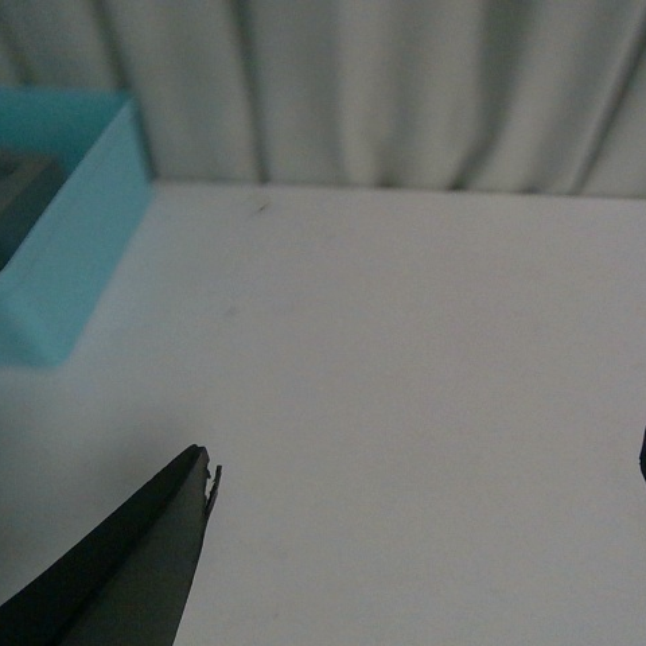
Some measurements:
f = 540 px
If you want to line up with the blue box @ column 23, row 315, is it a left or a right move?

Left for the blue box @ column 23, row 315.

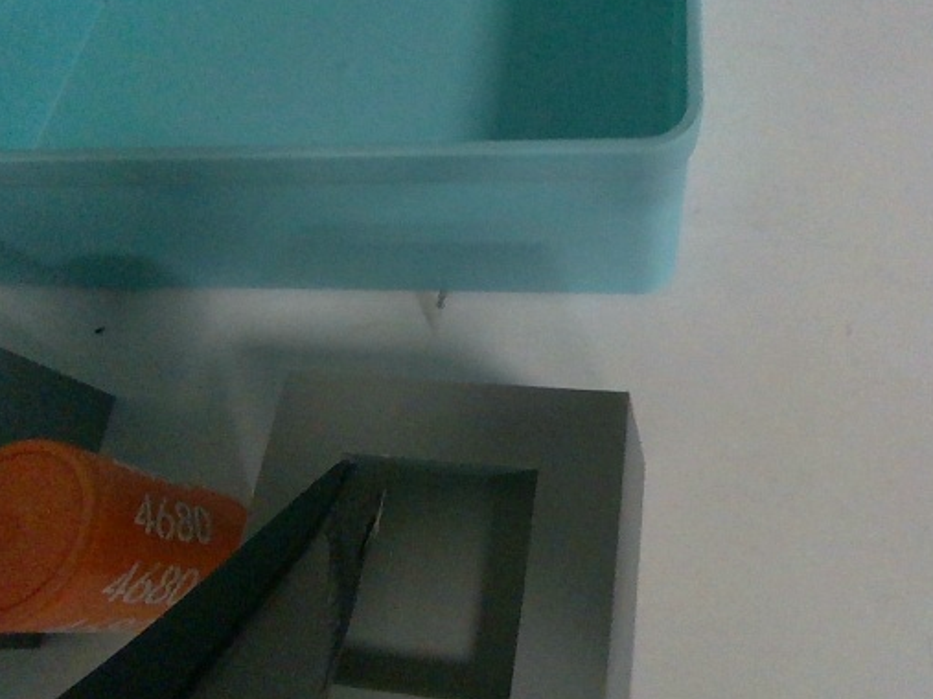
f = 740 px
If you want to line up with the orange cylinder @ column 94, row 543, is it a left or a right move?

Left for the orange cylinder @ column 94, row 543.

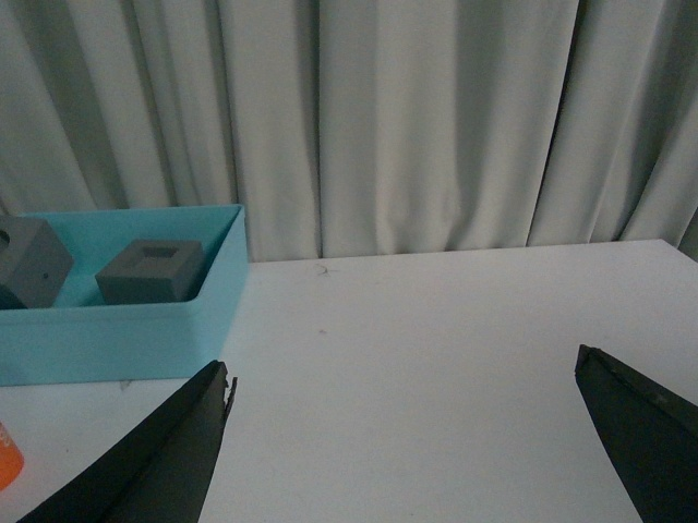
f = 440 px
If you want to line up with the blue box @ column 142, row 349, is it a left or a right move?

Left for the blue box @ column 142, row 349.

